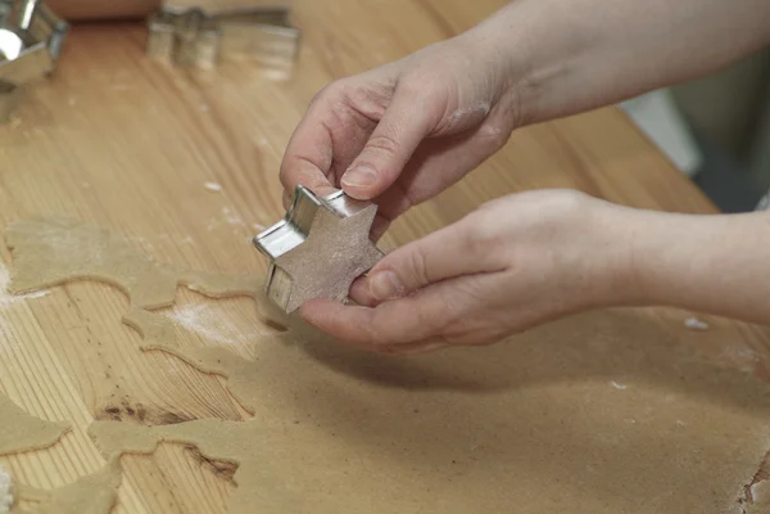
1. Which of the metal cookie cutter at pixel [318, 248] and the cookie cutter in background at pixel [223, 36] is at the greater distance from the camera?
The cookie cutter in background.
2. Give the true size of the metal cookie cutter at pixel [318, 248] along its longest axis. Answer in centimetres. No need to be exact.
5 cm, roughly.
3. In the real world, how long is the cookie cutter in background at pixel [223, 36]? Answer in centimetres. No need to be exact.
Approximately 8 cm.
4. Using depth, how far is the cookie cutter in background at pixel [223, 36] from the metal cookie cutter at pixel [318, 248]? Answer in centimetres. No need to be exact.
About 23 cm.
